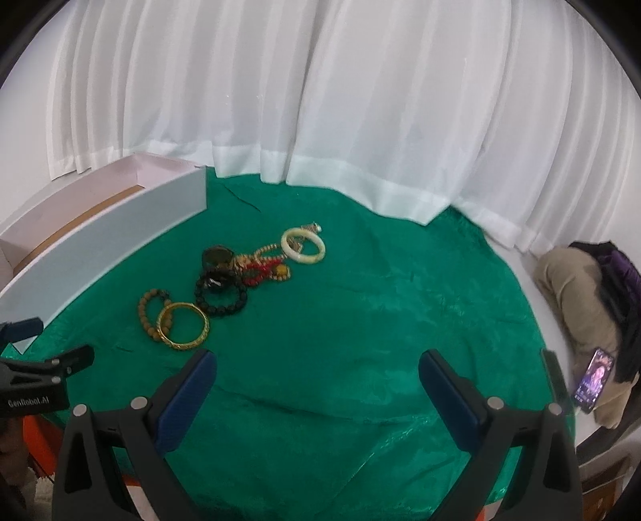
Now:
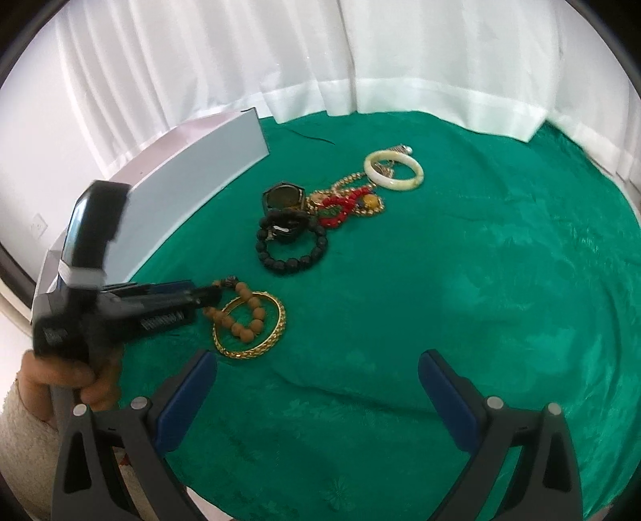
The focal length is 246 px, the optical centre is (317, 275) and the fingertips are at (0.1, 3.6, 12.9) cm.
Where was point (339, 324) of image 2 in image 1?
[254, 355]
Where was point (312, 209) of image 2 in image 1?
[238, 269]
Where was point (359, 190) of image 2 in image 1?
[274, 259]
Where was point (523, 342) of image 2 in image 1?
[383, 374]
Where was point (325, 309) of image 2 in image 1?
[244, 344]
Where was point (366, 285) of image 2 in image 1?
[273, 331]
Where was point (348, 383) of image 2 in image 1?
[261, 393]
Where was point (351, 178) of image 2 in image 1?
[269, 248]
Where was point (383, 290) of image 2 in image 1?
[284, 335]
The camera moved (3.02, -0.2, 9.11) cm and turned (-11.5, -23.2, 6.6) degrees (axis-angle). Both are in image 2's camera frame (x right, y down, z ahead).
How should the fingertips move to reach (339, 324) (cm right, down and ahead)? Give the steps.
Same point in image 1: (254, 355)
Lens distortion: too large to triangulate
Depth by eye ≈ 18.4 cm
Right of the camera = (x − centre x) × depth ÷ focal length = (339 − 317) × 18.4 ÷ 246 = 1.6 cm
Down from the camera = (y − centre y) × depth ÷ focal length = (324 − 275) × 18.4 ÷ 246 = 3.7 cm
From the fingertips = (right, down, depth) − fingertips = (1.6, 3.7, 18.4) − (0.1, 3.6, 12.9) = (1.5, 0.1, 5.5) cm
Between the fingers? no
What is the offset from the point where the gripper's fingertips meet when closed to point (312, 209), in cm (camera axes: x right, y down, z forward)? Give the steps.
Same point in image 1: (238, 269)
Lens distortion: too large to triangulate
Depth by eye ≈ 26.4 cm
Right of the camera ≈ -0.5 cm
Down from the camera ≈ -7.3 cm
From the fingertips = (right, down, depth) − fingertips = (-0.5, -7.3, 26.4) − (0.1, 3.6, 12.9) = (-0.6, -10.9, 13.5) cm
Between the fingers? no
